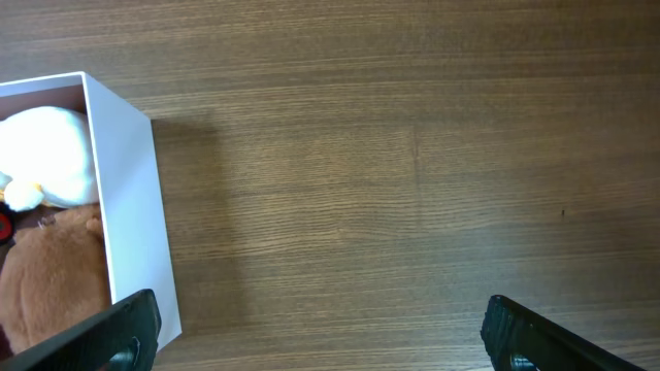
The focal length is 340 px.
- Estimate the extra distance from the camera to the surface at x=419, y=155 compared with the surface at x=141, y=341. I need it in centimeters.
= 22.6
- i need the depth for the surface at x=368, y=20
I need it in centimeters.
= 32.7
- What's the distance from my viewpoint to the surface at x=256, y=203 in centimeters?
= 29.5
- Quick one: depth of the surface at x=85, y=35 in centimeters?
= 30.9
- Along the viewing direction, how far away is the surface at x=385, y=173 in centimeters?
= 30.5
- If I drew a straight line from the surface at x=419, y=155 to the surface at x=385, y=173, how long would it be in centimeters?
= 3.7
